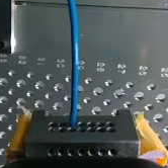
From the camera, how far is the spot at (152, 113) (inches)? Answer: 12 in.
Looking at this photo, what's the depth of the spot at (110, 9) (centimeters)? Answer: 28 cm.
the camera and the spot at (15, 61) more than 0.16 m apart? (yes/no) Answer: Yes.
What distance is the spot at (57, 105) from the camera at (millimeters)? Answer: 312 mm.
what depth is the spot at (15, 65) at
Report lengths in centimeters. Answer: 31 cm.
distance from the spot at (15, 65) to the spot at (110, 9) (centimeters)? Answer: 11 cm.
